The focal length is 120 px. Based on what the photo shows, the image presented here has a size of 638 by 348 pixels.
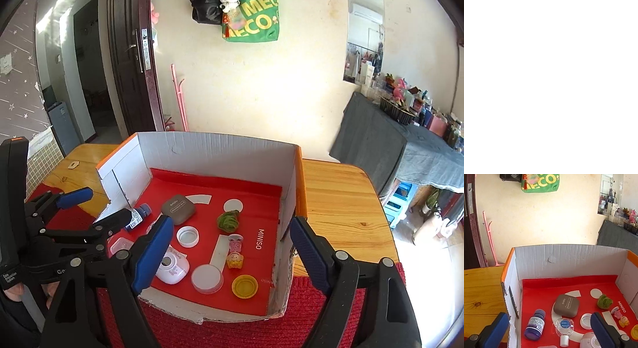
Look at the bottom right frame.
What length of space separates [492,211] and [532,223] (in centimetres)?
44.1

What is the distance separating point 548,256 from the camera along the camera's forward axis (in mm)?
256

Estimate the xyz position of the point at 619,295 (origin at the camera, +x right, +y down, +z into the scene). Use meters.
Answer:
(0.184, 0.084, 0.268)

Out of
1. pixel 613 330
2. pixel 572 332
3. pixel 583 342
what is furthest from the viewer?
pixel 572 332

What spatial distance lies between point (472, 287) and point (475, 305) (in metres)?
0.079

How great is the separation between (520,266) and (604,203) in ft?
4.284

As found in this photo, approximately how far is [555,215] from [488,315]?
1.128 metres

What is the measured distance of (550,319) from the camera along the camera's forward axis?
8.23 inches

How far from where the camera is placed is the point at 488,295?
0.861 ft

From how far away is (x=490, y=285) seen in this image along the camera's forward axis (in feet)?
0.978

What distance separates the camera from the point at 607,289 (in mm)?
286

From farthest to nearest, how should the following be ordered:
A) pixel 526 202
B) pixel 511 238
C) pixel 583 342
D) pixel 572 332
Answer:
1. pixel 511 238
2. pixel 526 202
3. pixel 572 332
4. pixel 583 342

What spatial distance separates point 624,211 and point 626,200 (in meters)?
0.174

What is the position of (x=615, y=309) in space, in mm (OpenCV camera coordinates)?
(139, 98, 210)

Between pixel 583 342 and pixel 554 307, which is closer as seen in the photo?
pixel 583 342

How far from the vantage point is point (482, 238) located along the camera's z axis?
1141mm

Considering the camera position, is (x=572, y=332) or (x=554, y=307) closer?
(x=572, y=332)

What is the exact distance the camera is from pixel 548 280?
0.275 meters

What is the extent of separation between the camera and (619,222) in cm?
108.3

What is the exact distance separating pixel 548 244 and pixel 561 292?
117 mm

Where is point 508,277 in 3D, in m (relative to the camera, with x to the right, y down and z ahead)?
(-0.061, 0.023, 0.162)

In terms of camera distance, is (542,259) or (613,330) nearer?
(613,330)

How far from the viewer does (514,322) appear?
0.592 ft
